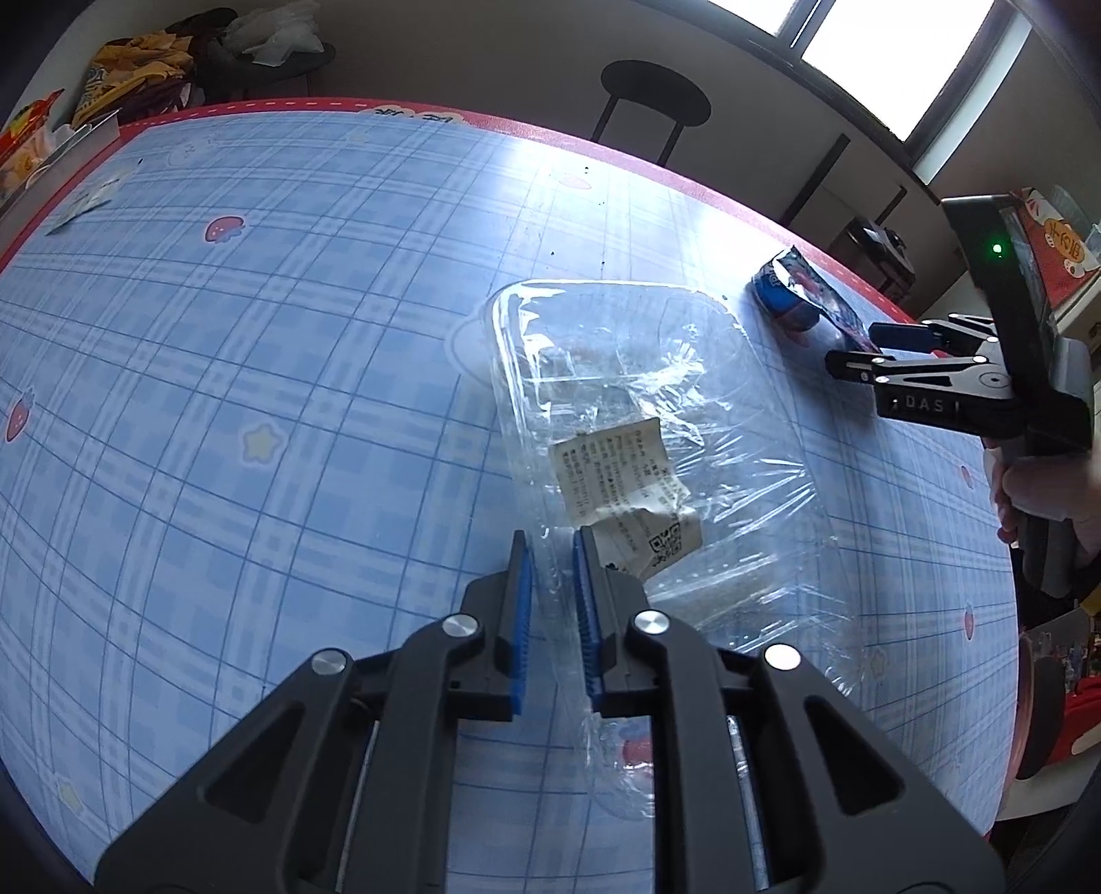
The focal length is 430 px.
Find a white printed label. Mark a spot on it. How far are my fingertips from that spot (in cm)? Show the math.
Where the fingertips would meet: pixel (549, 552), depth ≈ 13.1 cm
White printed label: pixel (621, 485), depth ≈ 14.3 cm
Ahead = object depth − fingertip depth = 14.3 − 13.1 = 1.2 cm
Right of the fingertips ≈ 2.4 cm
Down from the fingertips ≈ -2.0 cm
Straight-line distance = √(ahead² + right² + down²) = √(1.2² + 2.4² + (-2.0)²) = 3.3 cm
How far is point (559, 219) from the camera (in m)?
0.224
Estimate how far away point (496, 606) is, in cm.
8.9
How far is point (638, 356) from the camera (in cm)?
18.3
